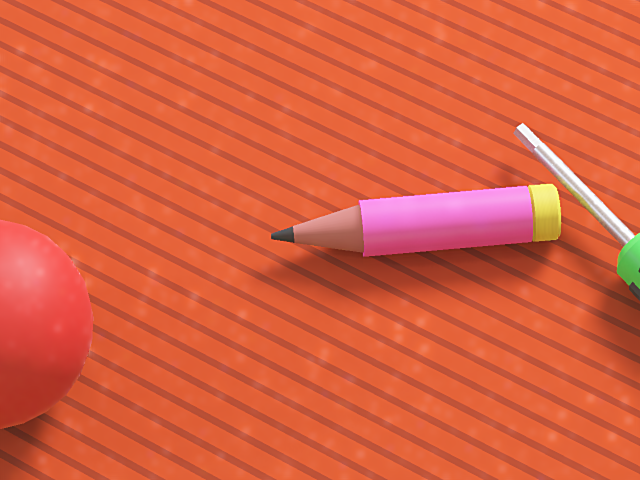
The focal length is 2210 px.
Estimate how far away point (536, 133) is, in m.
0.731
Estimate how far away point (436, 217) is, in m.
0.694
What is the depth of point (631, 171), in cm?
72.3
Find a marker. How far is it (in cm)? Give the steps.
Location: (436, 222)
Endpoints: (271, 236), (560, 211)
Apparent size = sqrt((560 - 271)^2 + (236 - 211)^2) = 290 px
Real size: about 9.1 cm
Depth = focal length * real size / apparent size = 2210 * 9.1 / 290 = 69.3 cm
